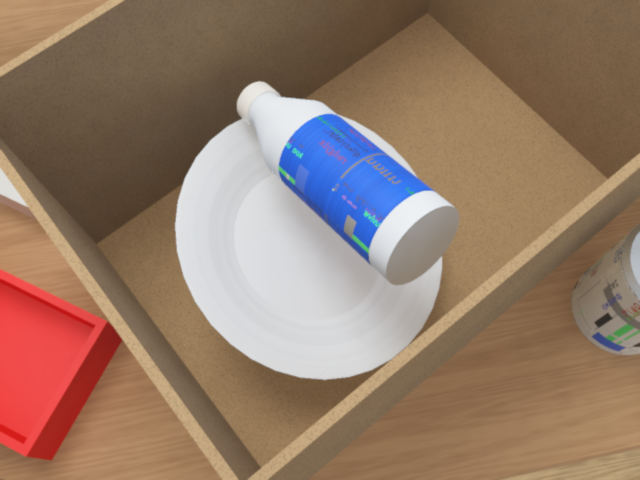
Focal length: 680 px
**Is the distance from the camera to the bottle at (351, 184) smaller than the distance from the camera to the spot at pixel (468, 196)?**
Yes

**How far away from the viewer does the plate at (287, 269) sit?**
Depth: 49.0 centimeters.

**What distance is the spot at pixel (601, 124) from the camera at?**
It's roughly 54.2 centimeters from the lens.

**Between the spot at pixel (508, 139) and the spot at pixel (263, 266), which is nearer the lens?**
It's the spot at pixel (263, 266).

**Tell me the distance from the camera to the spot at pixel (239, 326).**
Depth: 45.3 centimeters.

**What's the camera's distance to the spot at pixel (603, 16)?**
Roughly 47.1 centimeters from the viewpoint.

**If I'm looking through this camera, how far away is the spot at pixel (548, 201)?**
Roughly 57.2 centimeters.

